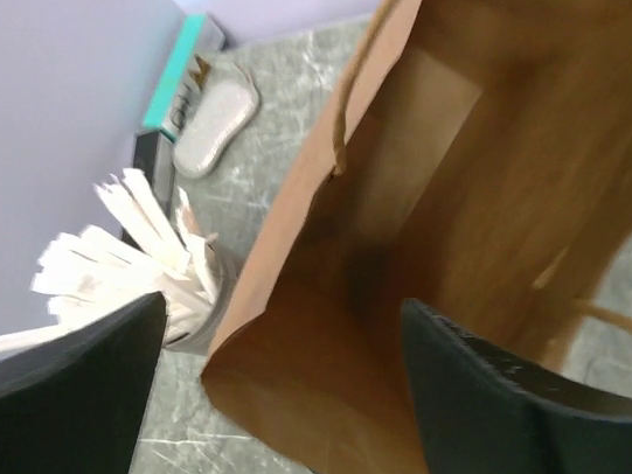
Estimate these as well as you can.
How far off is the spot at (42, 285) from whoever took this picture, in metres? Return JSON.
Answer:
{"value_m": 0.347}
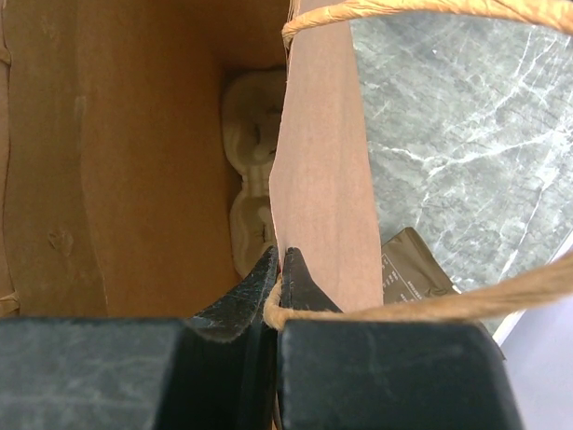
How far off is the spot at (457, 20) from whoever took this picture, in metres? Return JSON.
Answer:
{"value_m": 0.417}
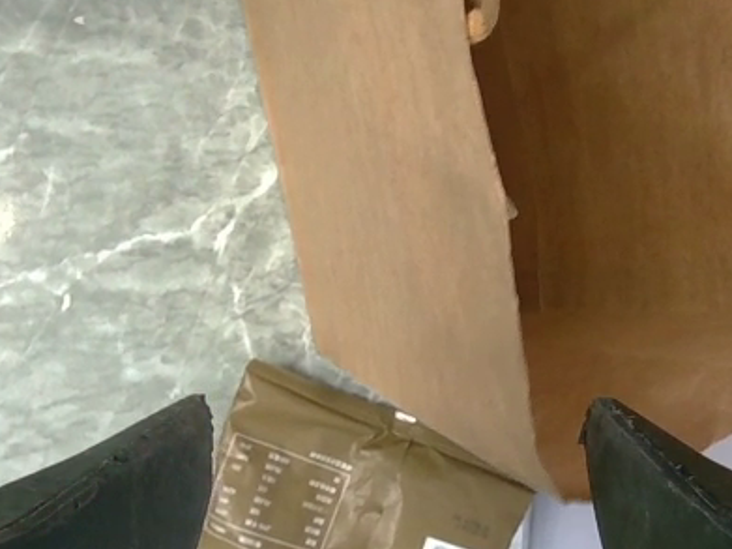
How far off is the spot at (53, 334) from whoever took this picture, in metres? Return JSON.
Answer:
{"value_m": 0.413}
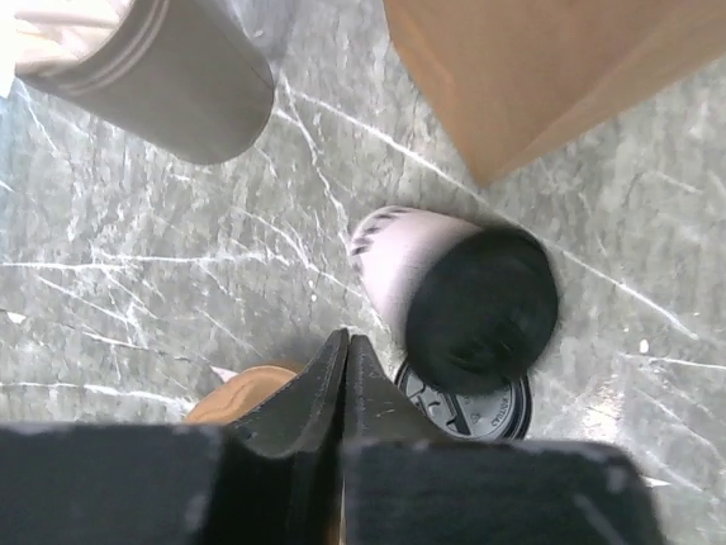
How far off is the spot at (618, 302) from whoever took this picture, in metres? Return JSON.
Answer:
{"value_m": 0.324}
